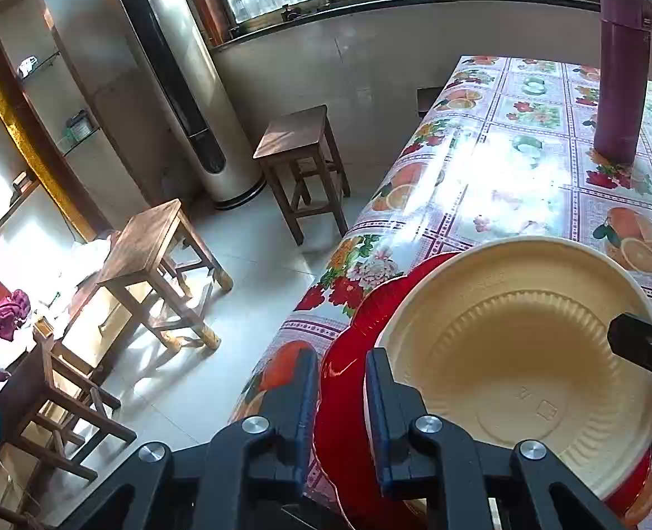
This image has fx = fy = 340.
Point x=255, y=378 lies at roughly 25.6 centimetres from the camera.
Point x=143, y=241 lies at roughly 106.1 centimetres from the camera.
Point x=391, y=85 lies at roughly 140.0 centimetres from the camera.
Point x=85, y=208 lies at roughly 145.3 centimetres from the camera.
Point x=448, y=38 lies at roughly 109.8 centimetres from the camera.
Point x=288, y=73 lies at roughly 159.2 centimetres from the camera.
